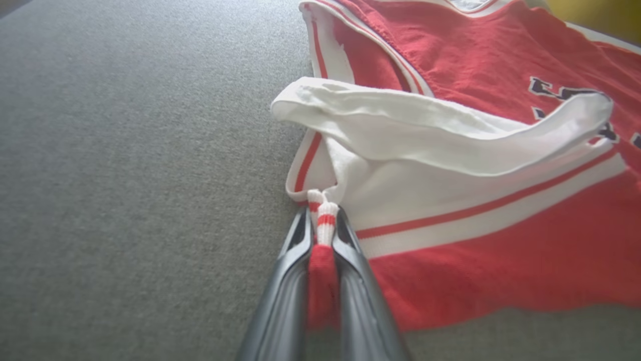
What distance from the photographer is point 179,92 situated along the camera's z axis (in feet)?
0.41

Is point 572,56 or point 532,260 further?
point 572,56

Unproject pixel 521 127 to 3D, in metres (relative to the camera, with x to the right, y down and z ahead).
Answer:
(0.090, -0.029, 0.107)

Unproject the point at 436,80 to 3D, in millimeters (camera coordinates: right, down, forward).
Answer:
(69, -67, 145)

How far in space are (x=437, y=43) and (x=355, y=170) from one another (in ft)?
0.44

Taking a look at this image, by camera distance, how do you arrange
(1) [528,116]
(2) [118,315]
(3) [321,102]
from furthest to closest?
(1) [528,116] → (3) [321,102] → (2) [118,315]

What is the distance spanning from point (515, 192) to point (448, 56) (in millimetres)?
111

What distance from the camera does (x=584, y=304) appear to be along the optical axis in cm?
9.8

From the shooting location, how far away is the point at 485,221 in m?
0.10

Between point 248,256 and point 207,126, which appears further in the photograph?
point 207,126

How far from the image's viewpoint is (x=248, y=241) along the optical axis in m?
0.09

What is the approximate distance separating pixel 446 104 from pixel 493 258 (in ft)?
0.22

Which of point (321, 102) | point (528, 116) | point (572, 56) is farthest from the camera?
point (572, 56)

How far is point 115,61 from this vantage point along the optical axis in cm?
13.1

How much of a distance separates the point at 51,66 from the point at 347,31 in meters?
0.17

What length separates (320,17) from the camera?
150mm

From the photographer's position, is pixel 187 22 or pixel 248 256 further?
pixel 187 22

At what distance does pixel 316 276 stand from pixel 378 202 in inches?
1.72

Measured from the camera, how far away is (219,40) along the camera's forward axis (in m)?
0.15

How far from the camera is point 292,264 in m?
0.07

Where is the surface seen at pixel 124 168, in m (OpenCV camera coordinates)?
(-0.083, -0.010, 0.101)

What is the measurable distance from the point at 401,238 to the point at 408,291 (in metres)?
0.02

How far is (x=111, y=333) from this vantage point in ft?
0.25
